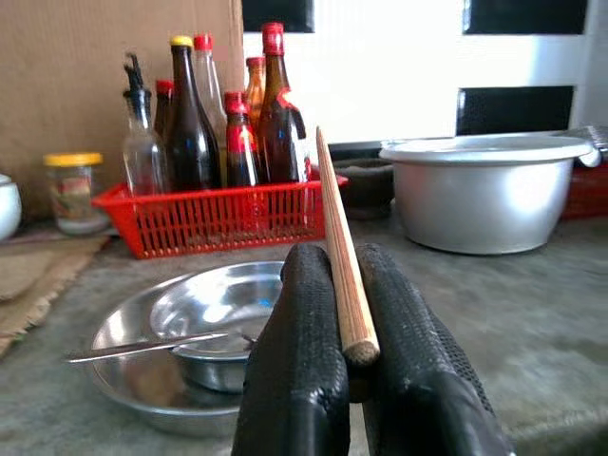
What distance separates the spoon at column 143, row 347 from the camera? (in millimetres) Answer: Approximately 214 millimetres
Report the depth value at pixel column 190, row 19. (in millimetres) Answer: Approximately 604 millimetres
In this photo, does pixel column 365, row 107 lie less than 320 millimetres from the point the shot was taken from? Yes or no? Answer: No
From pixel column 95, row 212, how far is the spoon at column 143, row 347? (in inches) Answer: Approximately 16.9 inches
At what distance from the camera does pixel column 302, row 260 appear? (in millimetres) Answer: Approximately 82 millimetres
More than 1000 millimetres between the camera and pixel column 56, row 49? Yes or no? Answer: No
